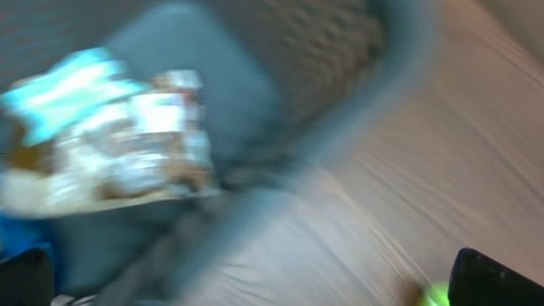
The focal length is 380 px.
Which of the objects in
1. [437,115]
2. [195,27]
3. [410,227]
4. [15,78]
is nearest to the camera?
[15,78]

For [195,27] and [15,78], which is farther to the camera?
[195,27]

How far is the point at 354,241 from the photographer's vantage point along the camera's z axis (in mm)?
512

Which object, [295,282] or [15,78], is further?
[295,282]

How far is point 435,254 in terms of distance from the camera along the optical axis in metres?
0.530

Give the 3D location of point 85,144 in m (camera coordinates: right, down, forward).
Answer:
(-0.224, -0.010, 0.436)

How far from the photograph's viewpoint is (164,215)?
454 millimetres

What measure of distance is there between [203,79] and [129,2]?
12.7 centimetres

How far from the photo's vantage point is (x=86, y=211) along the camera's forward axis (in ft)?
1.397

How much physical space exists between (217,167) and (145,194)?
91 mm

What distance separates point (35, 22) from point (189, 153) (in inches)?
8.56

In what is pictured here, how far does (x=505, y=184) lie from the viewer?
565 millimetres

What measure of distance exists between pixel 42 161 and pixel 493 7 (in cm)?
69.3

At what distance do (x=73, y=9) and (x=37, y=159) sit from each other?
179 mm

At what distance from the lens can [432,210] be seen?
1.768 feet

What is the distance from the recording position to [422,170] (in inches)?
21.47

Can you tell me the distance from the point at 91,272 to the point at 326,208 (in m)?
0.302

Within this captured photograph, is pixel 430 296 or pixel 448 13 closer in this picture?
pixel 430 296

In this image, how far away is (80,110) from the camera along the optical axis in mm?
441

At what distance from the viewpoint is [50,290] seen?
94 mm

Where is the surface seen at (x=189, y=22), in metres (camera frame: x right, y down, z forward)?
(-0.110, -0.173, 0.487)

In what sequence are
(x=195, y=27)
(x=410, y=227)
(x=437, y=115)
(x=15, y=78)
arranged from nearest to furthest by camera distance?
(x=15, y=78) < (x=195, y=27) < (x=410, y=227) < (x=437, y=115)

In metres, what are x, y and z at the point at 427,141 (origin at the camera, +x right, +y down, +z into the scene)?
(0.222, -0.016, 0.554)
